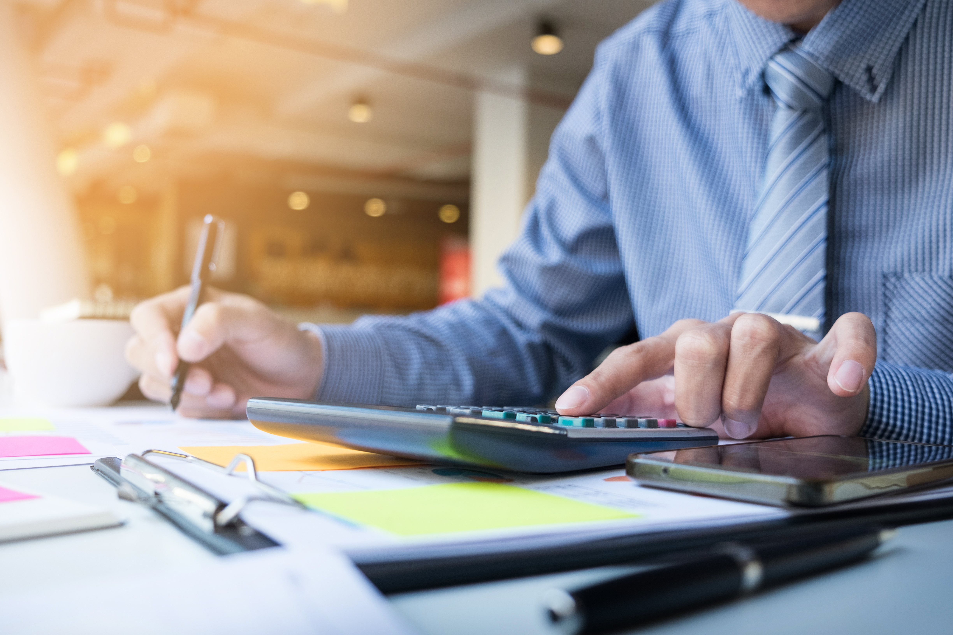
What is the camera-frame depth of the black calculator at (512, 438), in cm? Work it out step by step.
Edges: (253, 423), (718, 441)
Real size across the view ≈ 20.8 cm
Size in pixels = √((718 − 253)² + (441 − 423)²) = 465 px
Focal length ≈ 930 px
Distance from the camera = focal length × real size / size in pixels = 930 × 20.8 / 465 = 41.6 cm
